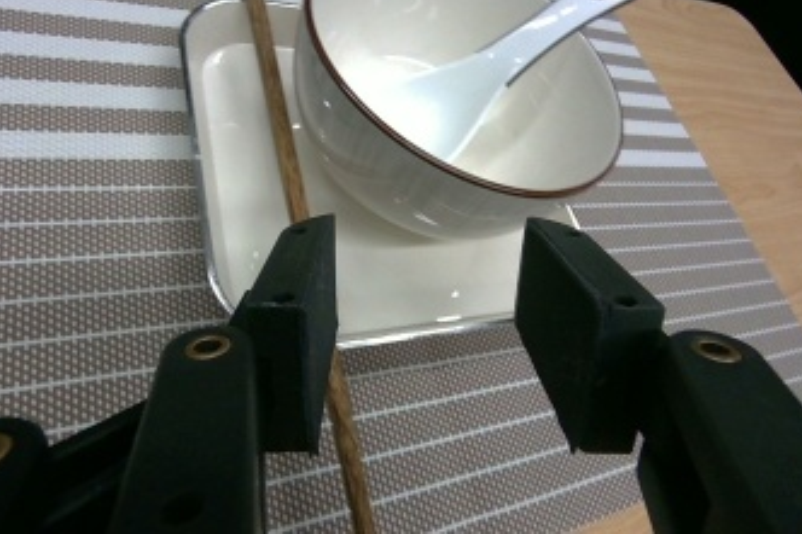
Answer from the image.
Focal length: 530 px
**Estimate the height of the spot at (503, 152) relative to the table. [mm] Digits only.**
23

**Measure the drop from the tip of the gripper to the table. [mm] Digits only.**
74

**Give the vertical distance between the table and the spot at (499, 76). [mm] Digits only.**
50

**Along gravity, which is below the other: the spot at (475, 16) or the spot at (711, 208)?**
spot at (711, 208)

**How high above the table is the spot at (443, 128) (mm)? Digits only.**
33

